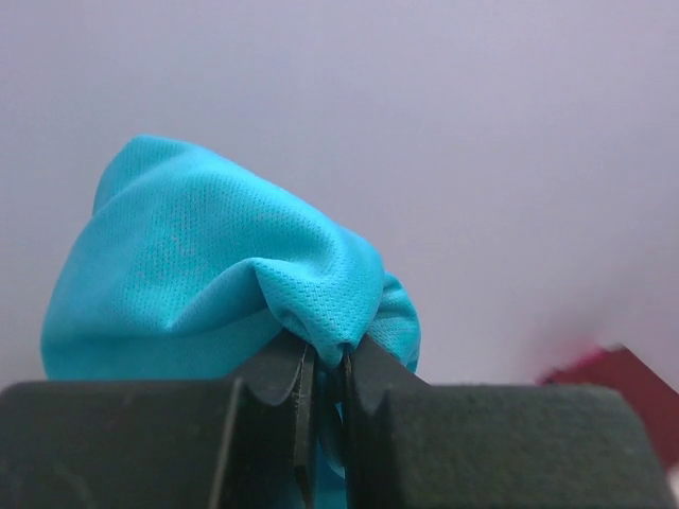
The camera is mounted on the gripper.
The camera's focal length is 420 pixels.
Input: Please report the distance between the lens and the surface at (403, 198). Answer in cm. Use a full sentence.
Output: The depth of the surface at (403, 198) is 44.5 cm.
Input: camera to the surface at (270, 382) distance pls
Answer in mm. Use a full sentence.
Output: Relative to the camera, the surface at (270, 382) sits at a depth of 77 mm.
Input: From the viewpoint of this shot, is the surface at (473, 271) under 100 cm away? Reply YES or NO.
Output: YES
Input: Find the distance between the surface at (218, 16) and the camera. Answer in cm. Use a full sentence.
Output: From the viewpoint of this photo, the surface at (218, 16) is 30.0 cm away.
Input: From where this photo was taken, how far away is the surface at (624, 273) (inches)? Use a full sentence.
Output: The camera sees the surface at (624, 273) at a depth of 28.7 in.
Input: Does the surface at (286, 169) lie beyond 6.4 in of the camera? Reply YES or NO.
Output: YES
